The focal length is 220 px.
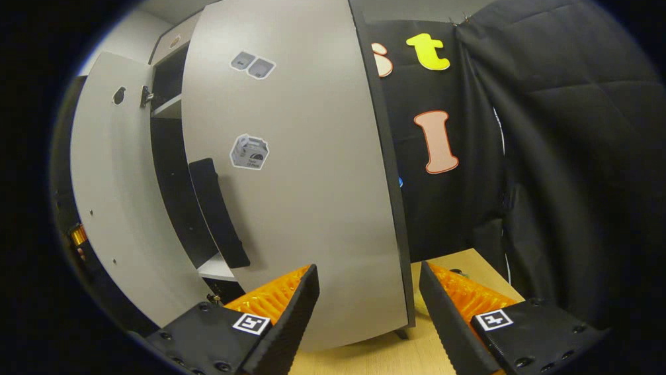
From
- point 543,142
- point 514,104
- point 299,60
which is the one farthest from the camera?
point 514,104

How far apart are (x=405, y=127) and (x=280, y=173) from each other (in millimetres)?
696

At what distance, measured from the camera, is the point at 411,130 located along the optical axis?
2.618ft

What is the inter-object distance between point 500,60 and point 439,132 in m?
0.51

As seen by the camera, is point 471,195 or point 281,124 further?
point 471,195

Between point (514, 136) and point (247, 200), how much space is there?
99.3 centimetres

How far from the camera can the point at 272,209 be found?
261mm

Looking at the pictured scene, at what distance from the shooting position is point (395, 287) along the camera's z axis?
311mm

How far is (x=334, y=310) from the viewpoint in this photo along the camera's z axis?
0.31 m

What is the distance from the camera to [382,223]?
284mm

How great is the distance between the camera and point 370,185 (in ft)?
0.89

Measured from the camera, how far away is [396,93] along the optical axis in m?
0.78

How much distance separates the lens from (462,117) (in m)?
0.81

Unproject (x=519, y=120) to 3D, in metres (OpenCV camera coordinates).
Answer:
(0.759, -0.314, 0.577)

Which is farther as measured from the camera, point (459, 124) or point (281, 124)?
point (459, 124)

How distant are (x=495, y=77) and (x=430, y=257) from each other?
103.6 centimetres

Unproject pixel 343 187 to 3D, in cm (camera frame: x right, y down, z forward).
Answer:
(1.3, 0.0, 26.9)
